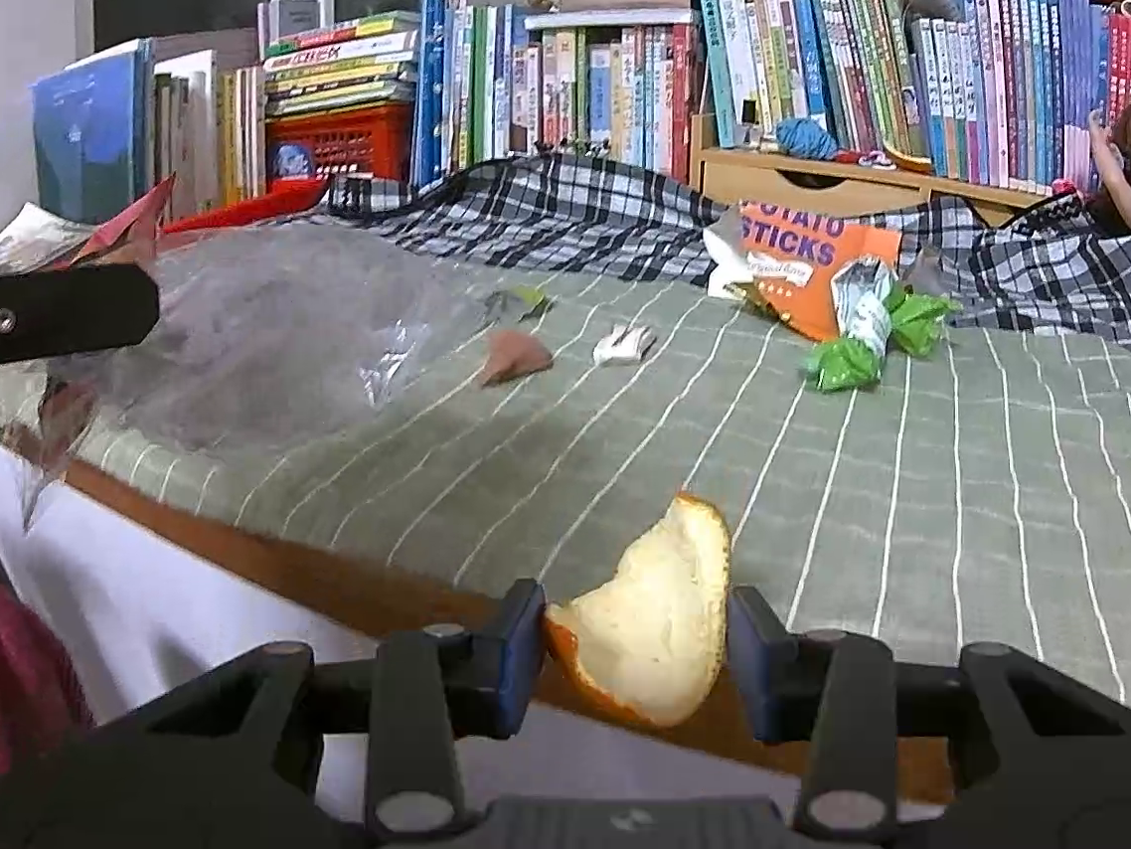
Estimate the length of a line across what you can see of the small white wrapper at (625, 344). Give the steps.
Physical size ~ 3.8 cm
Opposite edges: (595, 347), (654, 343)
Size in the image = sqrt((654 - 595)**2 + (347 - 343)**2) = 59 px
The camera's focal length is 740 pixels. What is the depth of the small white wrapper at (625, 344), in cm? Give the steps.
Distance = focal length * physical size / size in the image = 740 * 3.8 / 59 = 47.7 cm
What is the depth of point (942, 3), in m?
0.65
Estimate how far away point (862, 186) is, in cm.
72.8
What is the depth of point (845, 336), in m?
0.43
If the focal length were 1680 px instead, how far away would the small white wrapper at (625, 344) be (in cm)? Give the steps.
Distance = focal length * physical size / size in the image = 1680 * 3.8 / 59 = 108.2 cm
